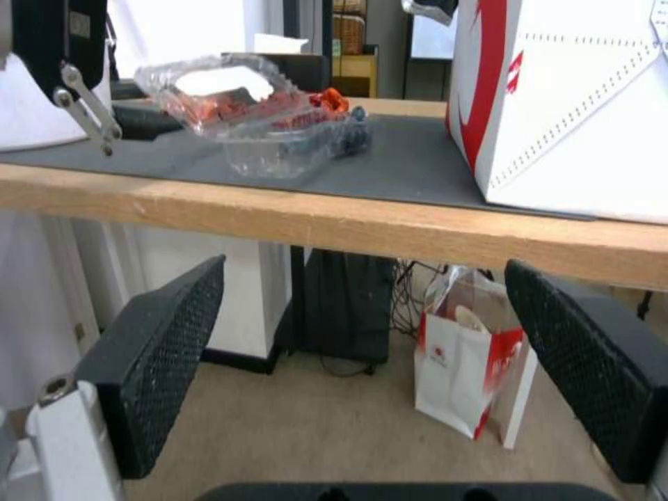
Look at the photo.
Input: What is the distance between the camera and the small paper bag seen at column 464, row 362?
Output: 1.018 meters
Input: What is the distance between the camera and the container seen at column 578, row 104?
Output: 0.247 meters
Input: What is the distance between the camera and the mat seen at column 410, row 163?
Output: 0.380 meters
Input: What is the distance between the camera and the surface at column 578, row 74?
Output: 0.241 meters
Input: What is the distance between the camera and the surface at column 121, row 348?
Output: 0.077 meters
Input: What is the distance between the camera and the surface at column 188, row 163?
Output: 0.365 meters
